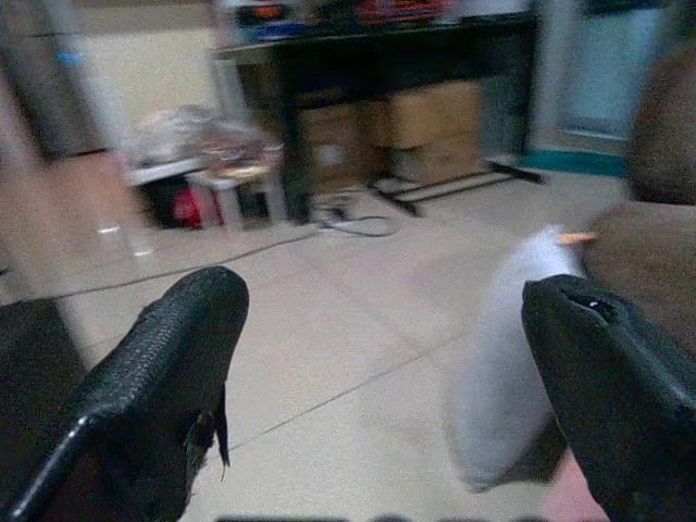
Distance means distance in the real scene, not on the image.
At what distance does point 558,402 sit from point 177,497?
72 mm

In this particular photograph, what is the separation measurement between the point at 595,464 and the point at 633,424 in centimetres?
1.4

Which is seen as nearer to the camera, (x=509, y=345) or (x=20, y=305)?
(x=509, y=345)

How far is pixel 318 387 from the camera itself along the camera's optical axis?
0.98 meters

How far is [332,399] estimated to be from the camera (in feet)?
3.10

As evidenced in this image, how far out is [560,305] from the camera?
85 millimetres

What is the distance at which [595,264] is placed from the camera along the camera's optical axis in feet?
2.14

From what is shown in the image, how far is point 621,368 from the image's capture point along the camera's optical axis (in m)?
0.07

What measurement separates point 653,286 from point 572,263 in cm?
12.3

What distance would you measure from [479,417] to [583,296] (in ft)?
2.26

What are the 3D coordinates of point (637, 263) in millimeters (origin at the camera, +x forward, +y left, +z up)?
(589, -375, -4)

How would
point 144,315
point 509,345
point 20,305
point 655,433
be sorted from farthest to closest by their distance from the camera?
point 20,305
point 509,345
point 144,315
point 655,433

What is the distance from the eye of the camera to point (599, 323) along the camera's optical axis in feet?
0.24

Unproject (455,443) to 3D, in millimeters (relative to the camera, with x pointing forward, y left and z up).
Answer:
(773, -174, -318)

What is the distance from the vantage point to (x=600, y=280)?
626 mm

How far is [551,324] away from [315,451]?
0.84 metres

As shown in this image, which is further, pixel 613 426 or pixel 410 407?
pixel 410 407

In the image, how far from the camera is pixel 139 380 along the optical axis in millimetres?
62

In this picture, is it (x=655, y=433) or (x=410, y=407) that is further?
(x=410, y=407)

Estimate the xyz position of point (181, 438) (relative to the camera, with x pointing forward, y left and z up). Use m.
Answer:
(0.067, 0.026, -0.027)

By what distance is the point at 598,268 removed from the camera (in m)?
0.64

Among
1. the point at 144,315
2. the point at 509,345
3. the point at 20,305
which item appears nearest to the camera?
the point at 144,315

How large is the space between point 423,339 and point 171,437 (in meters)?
1.05
